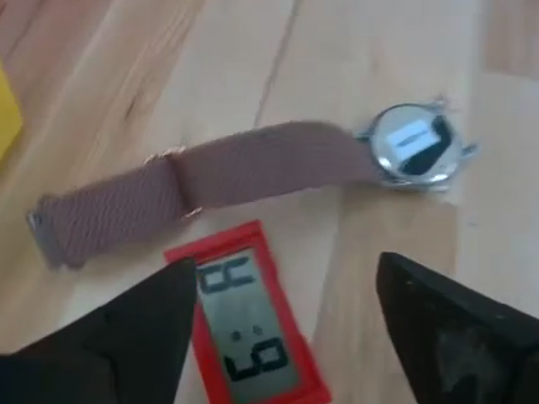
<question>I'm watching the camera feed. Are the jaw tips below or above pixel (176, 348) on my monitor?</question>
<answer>above</answer>
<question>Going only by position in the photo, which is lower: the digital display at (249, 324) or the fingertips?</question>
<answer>the digital display at (249, 324)</answer>
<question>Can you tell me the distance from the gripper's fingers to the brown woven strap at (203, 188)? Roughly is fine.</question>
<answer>about 0.05 metres</answer>
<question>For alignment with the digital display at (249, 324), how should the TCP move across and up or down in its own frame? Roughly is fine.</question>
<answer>left: 0.01 metres, then down: 0.03 metres</answer>
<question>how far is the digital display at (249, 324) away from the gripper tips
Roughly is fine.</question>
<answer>about 0.03 metres</answer>
